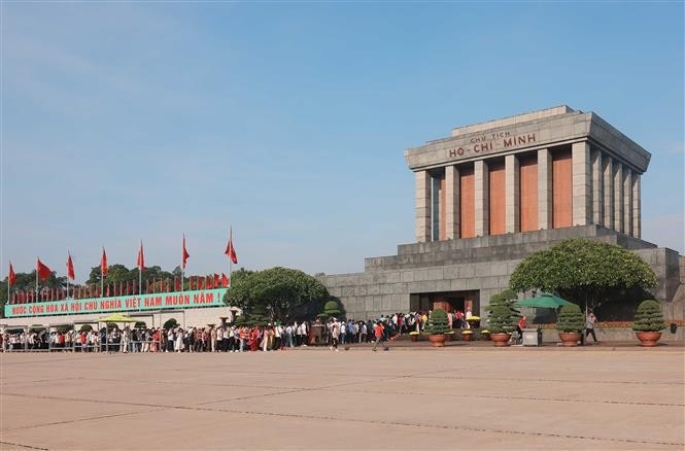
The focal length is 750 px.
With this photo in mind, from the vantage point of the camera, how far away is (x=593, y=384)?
13.9 metres

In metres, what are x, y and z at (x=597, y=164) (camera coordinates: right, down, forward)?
(16.42, -3.94, 48.47)

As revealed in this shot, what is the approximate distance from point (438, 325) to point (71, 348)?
26783mm

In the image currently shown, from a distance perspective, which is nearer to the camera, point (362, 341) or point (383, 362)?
point (383, 362)

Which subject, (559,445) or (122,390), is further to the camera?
(122,390)

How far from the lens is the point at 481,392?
13.2 meters

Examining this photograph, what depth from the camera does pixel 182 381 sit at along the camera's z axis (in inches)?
686

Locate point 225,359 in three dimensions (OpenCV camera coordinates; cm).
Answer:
(-442, 506, 2838)

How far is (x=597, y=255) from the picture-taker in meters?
36.9

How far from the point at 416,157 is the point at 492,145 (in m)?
6.45

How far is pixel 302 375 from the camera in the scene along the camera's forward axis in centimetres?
1852

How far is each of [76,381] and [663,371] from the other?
45.7 ft

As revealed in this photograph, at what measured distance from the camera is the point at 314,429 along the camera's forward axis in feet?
31.0

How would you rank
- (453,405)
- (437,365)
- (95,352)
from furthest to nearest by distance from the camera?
1. (95,352)
2. (437,365)
3. (453,405)

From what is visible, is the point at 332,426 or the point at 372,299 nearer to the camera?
the point at 332,426

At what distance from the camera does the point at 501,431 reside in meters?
8.93

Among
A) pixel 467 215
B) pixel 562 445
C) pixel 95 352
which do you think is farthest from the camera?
pixel 467 215

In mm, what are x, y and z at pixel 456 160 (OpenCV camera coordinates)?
(8100, -4634, 53406)

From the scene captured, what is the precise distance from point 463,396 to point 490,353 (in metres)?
15.6

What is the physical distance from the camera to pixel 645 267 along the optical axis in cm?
3731

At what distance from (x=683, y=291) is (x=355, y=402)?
105ft

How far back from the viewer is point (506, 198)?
51.2m

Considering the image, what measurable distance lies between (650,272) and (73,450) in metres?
34.2
